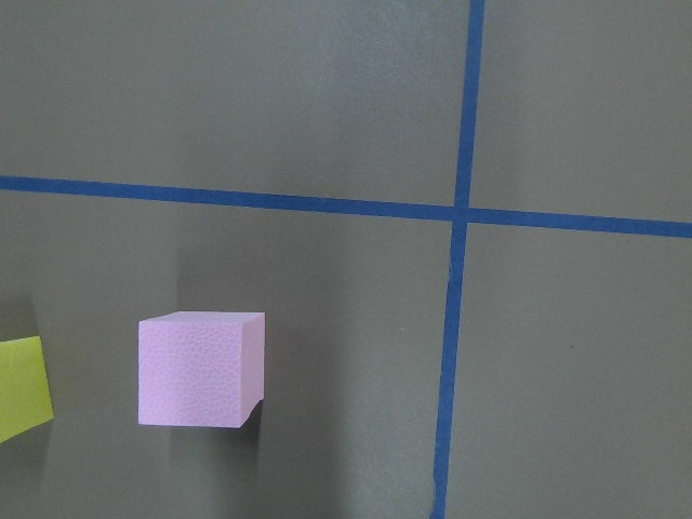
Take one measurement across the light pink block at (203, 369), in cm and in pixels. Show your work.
True size ≈ 8.2 cm
Edge pixels: (139, 368), (264, 370)
Size in pixels = √((264 − 139)² + (370 − 368)²) = 125 px
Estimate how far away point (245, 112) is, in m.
0.35
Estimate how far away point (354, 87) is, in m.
0.35
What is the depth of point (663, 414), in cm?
33.7
